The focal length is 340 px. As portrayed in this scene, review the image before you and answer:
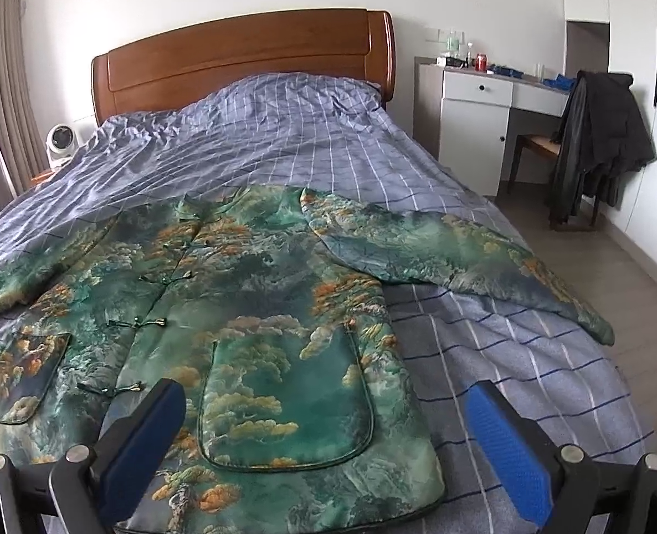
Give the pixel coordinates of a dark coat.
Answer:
[596, 140]

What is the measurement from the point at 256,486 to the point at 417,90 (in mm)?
2183

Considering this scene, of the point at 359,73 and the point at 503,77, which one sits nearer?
the point at 503,77

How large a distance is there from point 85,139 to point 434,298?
2607 millimetres

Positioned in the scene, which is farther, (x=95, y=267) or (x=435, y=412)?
(x=95, y=267)

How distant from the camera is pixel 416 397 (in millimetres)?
267

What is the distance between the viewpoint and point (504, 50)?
1.742 meters

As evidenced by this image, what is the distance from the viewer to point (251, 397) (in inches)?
10.50

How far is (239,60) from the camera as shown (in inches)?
64.29

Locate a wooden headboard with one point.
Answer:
(241,57)

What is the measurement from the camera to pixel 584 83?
3.833ft

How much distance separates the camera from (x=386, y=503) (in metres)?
0.182

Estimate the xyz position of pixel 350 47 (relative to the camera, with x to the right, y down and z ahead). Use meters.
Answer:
(0.131, -1.255, 1.657)

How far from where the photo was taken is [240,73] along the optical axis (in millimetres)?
1666

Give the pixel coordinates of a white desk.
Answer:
(475, 112)

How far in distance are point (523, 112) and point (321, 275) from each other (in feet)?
6.598

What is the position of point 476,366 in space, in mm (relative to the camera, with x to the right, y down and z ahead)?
(148, 98, 308)

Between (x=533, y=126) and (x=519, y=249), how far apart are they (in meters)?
1.888

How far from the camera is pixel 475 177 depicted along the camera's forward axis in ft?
5.864

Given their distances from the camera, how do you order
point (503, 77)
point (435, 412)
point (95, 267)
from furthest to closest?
point (503, 77) → point (95, 267) → point (435, 412)
